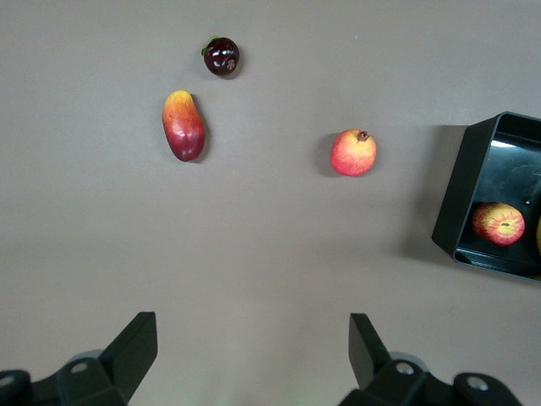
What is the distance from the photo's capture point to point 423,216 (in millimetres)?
612

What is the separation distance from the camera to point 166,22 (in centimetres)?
57.9

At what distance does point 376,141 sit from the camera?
0.595m

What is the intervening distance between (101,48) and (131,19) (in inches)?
2.99

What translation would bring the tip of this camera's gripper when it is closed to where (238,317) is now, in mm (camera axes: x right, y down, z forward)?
(-58, 159, 490)

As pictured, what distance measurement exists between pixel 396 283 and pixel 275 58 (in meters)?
0.476

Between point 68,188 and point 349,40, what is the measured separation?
1.939 ft

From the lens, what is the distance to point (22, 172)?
628 mm

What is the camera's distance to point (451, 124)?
0.586 m

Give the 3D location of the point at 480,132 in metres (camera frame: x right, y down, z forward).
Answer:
(0.337, -0.121, 0.528)

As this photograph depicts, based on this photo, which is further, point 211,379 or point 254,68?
point 211,379

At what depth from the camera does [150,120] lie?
60.5 cm

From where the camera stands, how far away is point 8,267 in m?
0.656

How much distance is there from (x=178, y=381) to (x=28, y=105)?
61.8cm

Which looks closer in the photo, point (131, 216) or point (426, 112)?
point (426, 112)

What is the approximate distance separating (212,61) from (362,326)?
1.691ft

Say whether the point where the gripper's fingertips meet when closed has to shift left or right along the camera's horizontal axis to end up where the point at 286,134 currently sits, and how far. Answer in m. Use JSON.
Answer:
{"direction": "right", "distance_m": 0.034}

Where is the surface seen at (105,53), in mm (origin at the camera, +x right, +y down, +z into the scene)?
(-306, -278, 591)

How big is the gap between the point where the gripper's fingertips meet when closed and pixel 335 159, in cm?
42.4

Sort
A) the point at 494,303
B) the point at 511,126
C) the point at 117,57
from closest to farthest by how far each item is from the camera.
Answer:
the point at 511,126 < the point at 117,57 < the point at 494,303

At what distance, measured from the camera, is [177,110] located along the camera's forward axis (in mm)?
550

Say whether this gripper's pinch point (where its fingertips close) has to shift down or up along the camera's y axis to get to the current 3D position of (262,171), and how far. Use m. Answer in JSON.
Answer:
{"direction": "up", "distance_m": 0.128}

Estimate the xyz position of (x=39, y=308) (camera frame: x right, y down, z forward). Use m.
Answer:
(-0.481, 0.209, 0.667)

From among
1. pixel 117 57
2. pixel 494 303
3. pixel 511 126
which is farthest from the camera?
pixel 494 303

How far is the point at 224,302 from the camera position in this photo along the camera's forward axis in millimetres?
651

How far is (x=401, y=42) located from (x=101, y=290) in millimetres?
736
